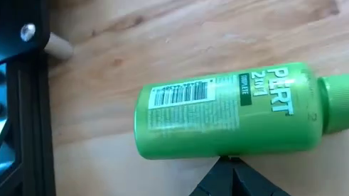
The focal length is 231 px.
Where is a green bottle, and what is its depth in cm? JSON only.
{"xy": [252, 109], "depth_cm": 8.6}
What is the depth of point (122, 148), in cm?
13.5
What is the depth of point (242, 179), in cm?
7.8
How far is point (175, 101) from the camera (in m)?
0.094
